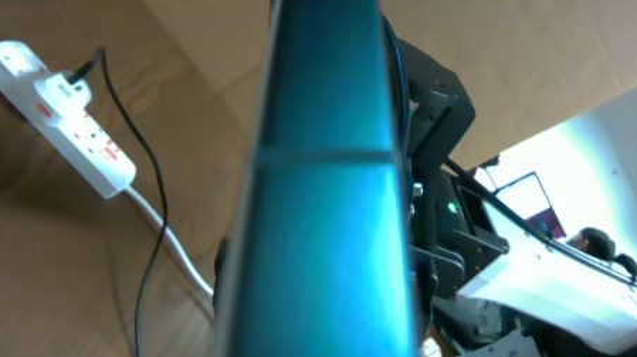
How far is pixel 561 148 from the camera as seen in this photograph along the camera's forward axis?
356.5 centimetres

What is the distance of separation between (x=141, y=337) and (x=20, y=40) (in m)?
0.39

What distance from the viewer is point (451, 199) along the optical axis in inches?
11.59

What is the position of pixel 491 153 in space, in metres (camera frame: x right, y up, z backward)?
(0.341, 0.049, -0.908)

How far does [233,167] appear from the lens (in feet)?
2.81

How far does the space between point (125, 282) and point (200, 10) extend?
56.3 centimetres

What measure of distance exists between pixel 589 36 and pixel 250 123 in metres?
0.64

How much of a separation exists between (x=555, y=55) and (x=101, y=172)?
75.5cm

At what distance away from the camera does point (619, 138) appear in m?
3.47

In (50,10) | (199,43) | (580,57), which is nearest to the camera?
(50,10)

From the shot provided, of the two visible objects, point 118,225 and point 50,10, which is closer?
point 118,225

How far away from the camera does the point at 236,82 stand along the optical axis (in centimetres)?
93.4

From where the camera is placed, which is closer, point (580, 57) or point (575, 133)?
point (580, 57)

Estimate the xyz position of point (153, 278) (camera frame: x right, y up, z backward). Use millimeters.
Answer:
(-200, -122, -560)

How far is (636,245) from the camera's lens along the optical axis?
12.345 feet

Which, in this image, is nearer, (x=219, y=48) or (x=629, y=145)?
(x=219, y=48)

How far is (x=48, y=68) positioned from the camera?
1.904 feet

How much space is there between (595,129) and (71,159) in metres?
3.81

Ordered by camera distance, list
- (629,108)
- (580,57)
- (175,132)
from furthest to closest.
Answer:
(629,108)
(580,57)
(175,132)

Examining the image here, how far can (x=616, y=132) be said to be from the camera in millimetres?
3464

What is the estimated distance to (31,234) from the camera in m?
0.45

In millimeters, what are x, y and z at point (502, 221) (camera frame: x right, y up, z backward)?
(128, -30, -318)

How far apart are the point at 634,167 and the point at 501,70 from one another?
3.43 meters
